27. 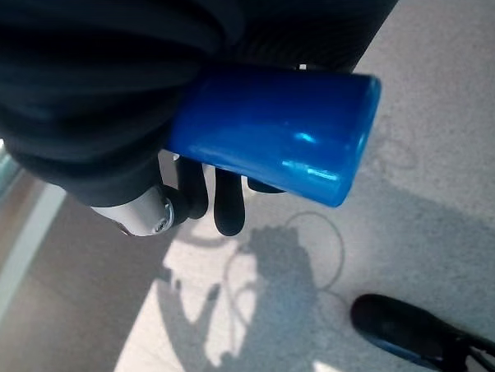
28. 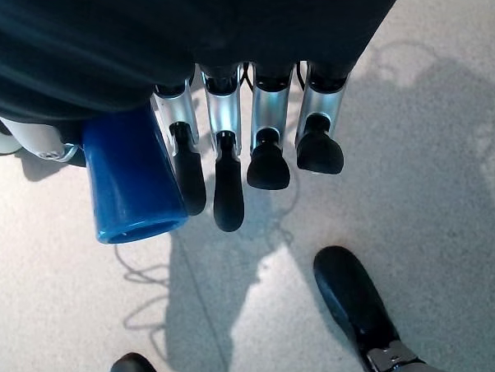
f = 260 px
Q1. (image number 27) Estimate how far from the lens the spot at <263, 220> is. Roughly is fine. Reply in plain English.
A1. From the lens, the spot at <263, 220> is about 43 cm away.

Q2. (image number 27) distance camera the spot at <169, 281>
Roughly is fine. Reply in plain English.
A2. The estimated depth of the spot at <169, 281> from the camera is 42 cm.

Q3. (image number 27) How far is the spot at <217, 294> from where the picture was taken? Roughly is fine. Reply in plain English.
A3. The z-distance from the camera to the spot at <217, 294> is 41 cm.

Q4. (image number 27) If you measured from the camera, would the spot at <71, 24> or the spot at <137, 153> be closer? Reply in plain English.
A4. The spot at <71, 24> and the spot at <137, 153> differ in depth, and the closer of them is the spot at <71, 24>.

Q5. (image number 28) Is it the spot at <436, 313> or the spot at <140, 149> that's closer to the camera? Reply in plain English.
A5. Of the two, the spot at <436, 313> and the spot at <140, 149>, the one nearest the camera is the spot at <140, 149>.

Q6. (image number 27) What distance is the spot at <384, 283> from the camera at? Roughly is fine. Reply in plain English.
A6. Seen from the camera, the spot at <384, 283> lies at a depth of 39 cm.

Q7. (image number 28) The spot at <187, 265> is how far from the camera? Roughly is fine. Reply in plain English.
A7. The spot at <187, 265> is at a depth of 43 cm.

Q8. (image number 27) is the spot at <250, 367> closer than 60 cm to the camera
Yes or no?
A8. yes

